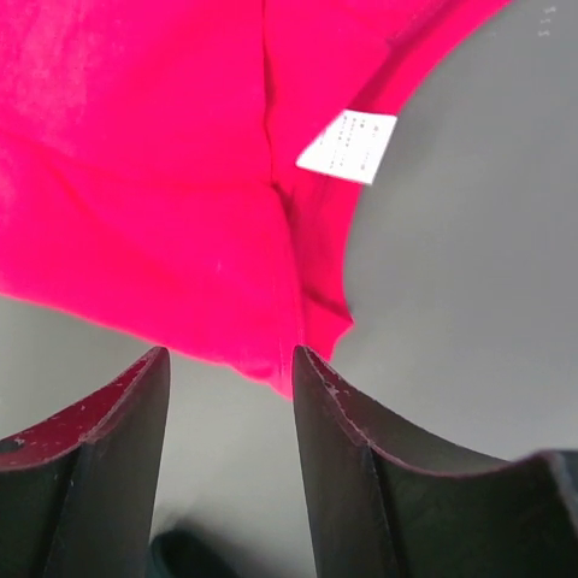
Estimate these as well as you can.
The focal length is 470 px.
How far forward must the end effector still travel before its fingertips draw level with the small white tag seen at x=347, y=146?
Answer: 3.0 inches
How far to the left or right of where the gripper is pointing is the small white tag seen at x=347, y=146?
Answer: 1.7 inches to the right
